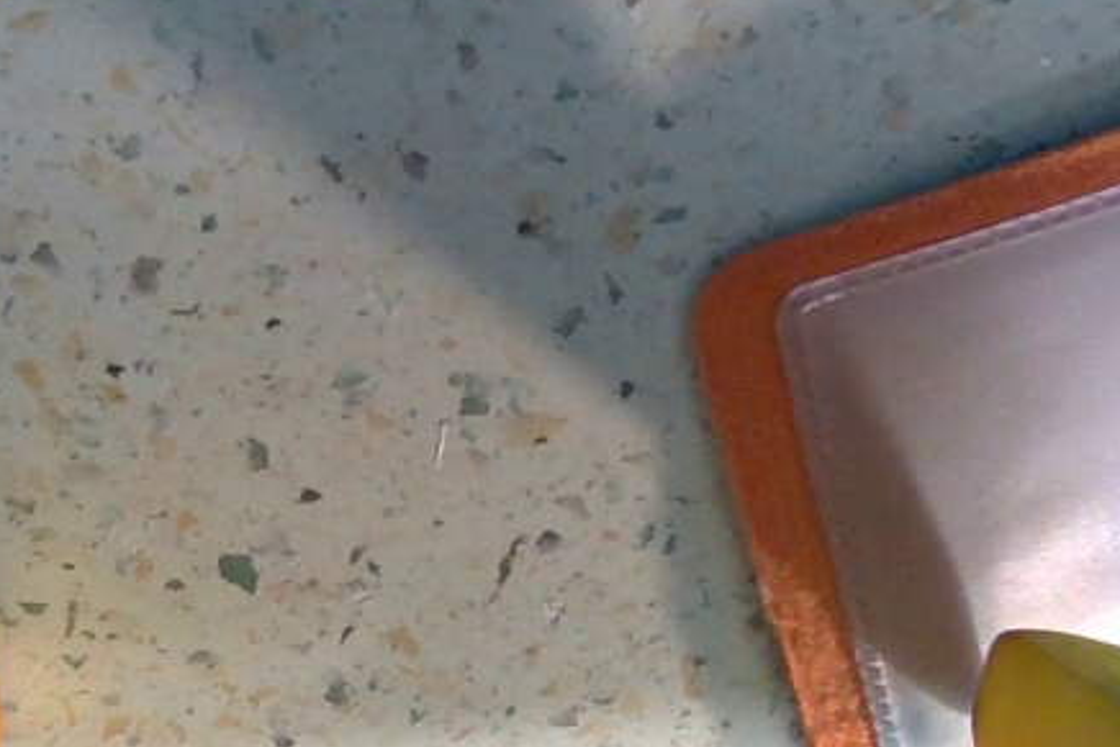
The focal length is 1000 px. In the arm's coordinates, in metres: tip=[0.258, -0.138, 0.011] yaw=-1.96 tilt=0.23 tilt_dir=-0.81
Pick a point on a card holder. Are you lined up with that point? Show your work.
Card holder: at (1080, 370)
Going straight down, the gripper lands at: (475, 662)
Error right in the image ≈ 0.053 m
Error up in the image ≈ 0.029 m
Image right, in the arm's axes = (cos(yaw), sin(yaw)) = (cos(-1.96), sin(-1.96)) = (-0.379, -0.925)
Image up, in the arm's axes = (-sin(yaw), cos(yaw)) = (0.925, -0.379)
Move = error right × image right + error up × image up = 0.053 × (-0.379, -0.925) + 0.029 × (0.925, -0.379) = (0.007, -0.060) m
New position = tip + move = (0.258, -0.138) + (0.007, -0.060) = (0.265, -0.198) m
Length of the move = √(0.007² + (-0.060)²) = 0.060 m
Lined up (within 0.02 m)? 0.060 ≥ 0.02, so no
